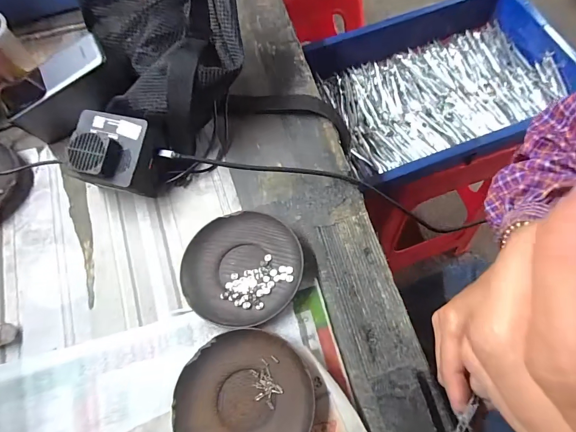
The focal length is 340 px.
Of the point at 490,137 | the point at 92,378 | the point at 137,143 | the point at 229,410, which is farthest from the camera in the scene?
the point at 490,137

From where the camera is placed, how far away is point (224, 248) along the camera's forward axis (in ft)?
1.153

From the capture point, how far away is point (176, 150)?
1.270 feet

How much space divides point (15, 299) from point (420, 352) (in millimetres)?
410

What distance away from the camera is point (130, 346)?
32.6 centimetres

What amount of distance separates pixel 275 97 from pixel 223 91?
6.4 centimetres

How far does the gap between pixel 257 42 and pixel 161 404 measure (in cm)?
44.0

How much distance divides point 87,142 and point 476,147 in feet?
1.562

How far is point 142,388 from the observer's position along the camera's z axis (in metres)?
0.308

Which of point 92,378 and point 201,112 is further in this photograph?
point 201,112

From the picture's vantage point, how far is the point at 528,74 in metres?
0.550

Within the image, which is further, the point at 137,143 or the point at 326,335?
the point at 137,143

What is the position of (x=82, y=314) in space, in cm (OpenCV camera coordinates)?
(-20.1, 9.9, 34.8)

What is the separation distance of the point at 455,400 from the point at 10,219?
1.580 feet

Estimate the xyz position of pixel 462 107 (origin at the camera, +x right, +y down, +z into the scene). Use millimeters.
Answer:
(289, -178, 538)

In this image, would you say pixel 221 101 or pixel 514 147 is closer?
pixel 221 101

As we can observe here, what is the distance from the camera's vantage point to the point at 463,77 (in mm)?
569

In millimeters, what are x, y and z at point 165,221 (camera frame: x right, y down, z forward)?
(-133, 7, 385)

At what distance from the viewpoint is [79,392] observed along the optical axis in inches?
12.45

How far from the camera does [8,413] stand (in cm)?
31.6

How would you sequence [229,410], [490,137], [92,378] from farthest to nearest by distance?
[490,137]
[92,378]
[229,410]

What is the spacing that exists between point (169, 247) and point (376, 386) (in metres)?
0.250

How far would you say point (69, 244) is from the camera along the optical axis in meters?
0.385
